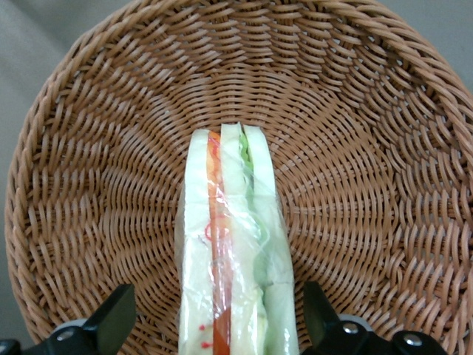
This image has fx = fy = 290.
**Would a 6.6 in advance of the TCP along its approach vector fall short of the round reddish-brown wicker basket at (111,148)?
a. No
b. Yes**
a

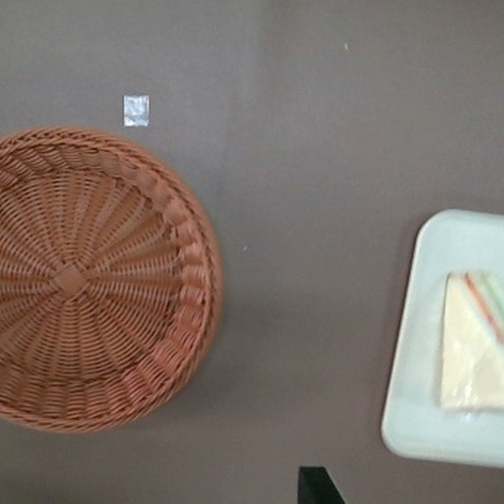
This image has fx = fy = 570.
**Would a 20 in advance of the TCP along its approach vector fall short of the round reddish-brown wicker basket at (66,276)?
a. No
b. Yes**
a

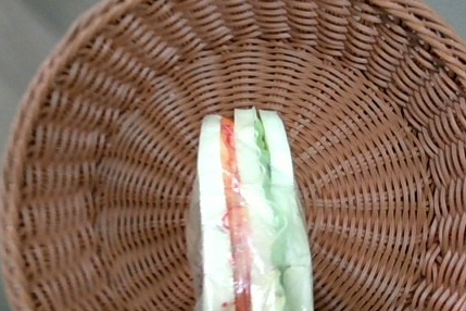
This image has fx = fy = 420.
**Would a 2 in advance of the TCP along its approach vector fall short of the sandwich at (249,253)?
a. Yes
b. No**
b

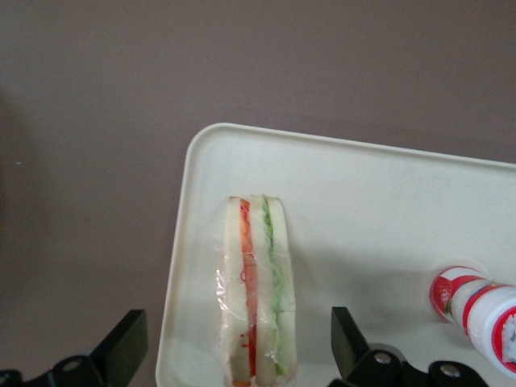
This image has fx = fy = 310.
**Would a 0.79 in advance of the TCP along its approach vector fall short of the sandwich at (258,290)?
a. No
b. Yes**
b

